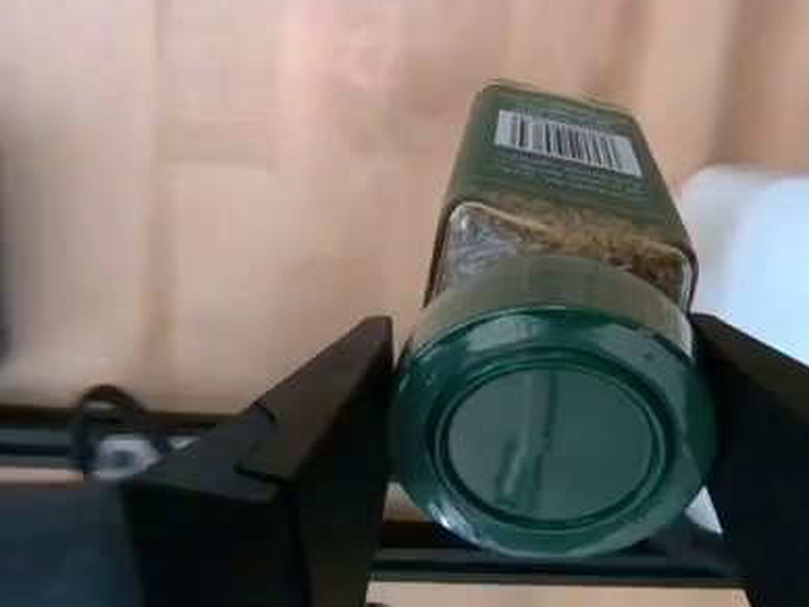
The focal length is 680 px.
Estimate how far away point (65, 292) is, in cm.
29.7
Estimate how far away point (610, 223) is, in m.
0.11
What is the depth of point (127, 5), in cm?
26.9
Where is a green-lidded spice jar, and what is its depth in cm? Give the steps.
Position in the image: (556, 412)
Edges: (427, 300), (691, 358)
Apparent span = sqrt((691 - 427)^2 + (358 - 300)^2) = 270 px
Physical span ≈ 3.6 cm
Distance = focal length * physical span / apparent span = 680 * 3.6 / 270 = 9.1 cm
